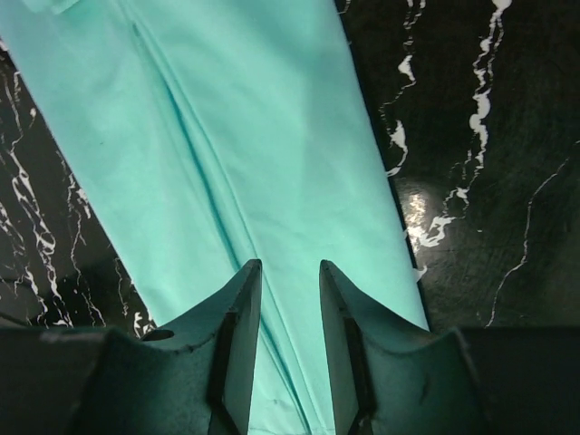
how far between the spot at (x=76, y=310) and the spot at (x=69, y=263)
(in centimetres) 6.1 cm
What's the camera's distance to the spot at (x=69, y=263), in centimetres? 33.8 cm
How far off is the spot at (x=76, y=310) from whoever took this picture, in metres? 0.367 m
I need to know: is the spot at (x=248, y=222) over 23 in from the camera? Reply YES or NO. NO
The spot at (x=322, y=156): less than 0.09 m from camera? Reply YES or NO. NO
